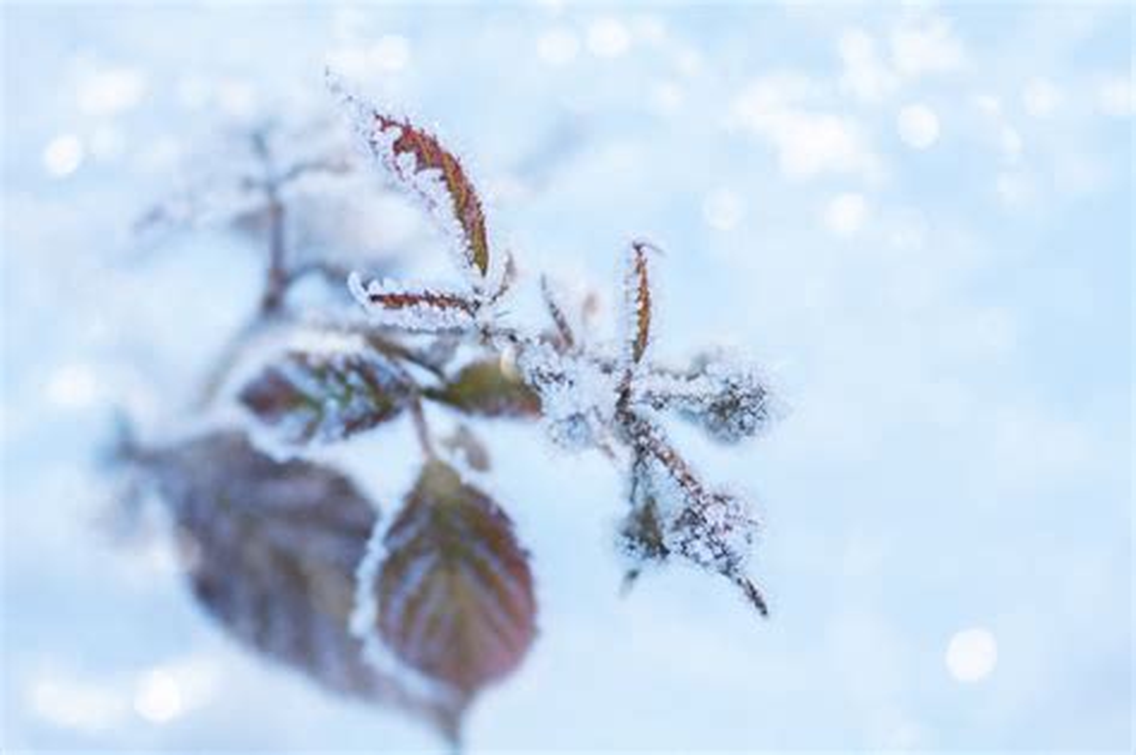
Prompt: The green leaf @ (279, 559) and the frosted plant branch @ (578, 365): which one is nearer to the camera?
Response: The frosted plant branch

